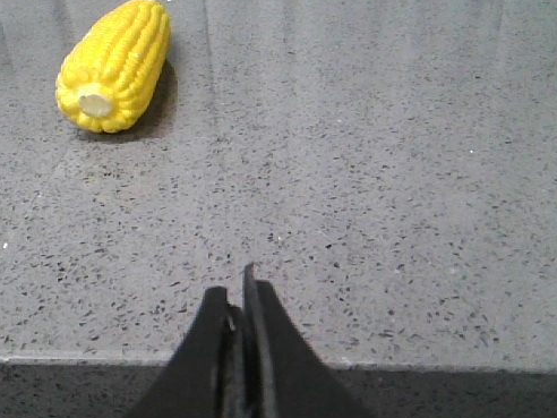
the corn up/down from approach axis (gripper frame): 1.8 cm up
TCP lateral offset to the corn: 6.7 cm to the left
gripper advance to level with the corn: 19.4 cm
